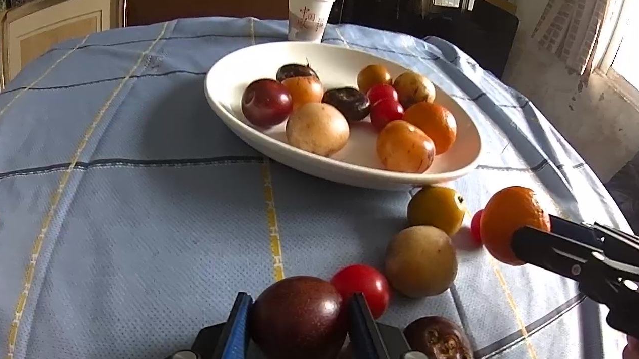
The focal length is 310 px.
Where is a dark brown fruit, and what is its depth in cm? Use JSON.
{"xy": [296, 324], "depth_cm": 10.5}
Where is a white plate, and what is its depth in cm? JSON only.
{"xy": [252, 60], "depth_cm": 29.0}
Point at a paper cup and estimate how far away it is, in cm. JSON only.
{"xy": [310, 8], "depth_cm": 37.5}
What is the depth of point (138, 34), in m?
0.409
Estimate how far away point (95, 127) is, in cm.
22.8
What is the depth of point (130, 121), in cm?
23.8
